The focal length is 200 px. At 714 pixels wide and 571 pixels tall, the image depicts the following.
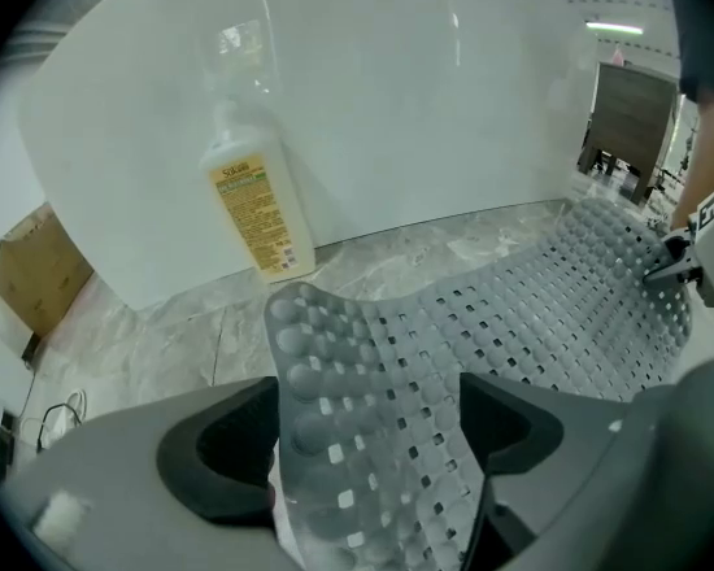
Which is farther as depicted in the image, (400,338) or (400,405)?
(400,338)

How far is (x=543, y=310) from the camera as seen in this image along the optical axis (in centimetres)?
20.0

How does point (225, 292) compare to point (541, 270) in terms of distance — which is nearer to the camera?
point (541, 270)

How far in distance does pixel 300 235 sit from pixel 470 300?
259 mm

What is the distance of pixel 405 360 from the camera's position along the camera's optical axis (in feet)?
0.657

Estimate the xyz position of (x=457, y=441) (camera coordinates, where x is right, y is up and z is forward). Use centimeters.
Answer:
(8.8, -14.4, 13.7)

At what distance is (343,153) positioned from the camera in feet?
0.860

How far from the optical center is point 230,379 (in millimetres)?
217

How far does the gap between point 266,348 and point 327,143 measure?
0.976ft

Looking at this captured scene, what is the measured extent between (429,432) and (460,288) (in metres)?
0.185

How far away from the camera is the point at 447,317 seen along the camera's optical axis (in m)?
0.225

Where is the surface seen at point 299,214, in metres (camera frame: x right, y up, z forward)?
(-0.089, 0.108, 0.286)

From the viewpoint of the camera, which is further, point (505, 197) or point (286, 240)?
point (505, 197)

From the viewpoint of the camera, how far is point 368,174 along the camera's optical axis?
29.4 centimetres

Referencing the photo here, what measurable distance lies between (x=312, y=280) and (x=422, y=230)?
23.2 centimetres

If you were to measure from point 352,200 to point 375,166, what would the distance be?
0.069 meters

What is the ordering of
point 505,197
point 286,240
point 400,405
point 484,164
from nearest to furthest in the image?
1. point 400,405
2. point 286,240
3. point 484,164
4. point 505,197

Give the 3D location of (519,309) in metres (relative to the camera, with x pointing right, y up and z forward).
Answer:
(0.215, -0.033, 0.210)

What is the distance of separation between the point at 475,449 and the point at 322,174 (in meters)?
0.341

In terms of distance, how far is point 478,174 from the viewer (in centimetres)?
32.7

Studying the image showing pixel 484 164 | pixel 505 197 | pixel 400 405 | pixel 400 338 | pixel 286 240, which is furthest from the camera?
pixel 505 197

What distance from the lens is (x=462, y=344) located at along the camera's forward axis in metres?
0.198

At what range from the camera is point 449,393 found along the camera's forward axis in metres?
0.167
